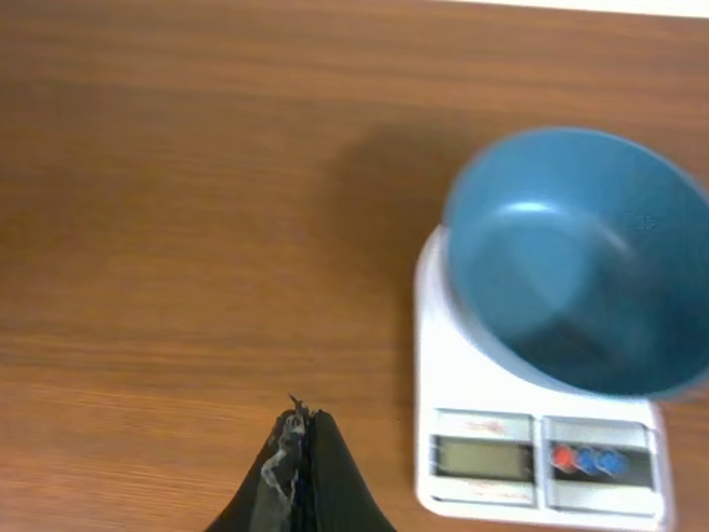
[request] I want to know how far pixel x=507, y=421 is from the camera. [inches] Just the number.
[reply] 12.5
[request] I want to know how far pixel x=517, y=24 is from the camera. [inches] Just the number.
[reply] 19.9
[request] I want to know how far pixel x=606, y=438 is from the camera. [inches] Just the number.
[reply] 12.6
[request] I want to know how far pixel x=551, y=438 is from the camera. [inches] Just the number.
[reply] 12.5
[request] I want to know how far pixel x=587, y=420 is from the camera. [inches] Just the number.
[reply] 12.7
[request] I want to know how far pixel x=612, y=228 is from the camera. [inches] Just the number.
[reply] 13.7
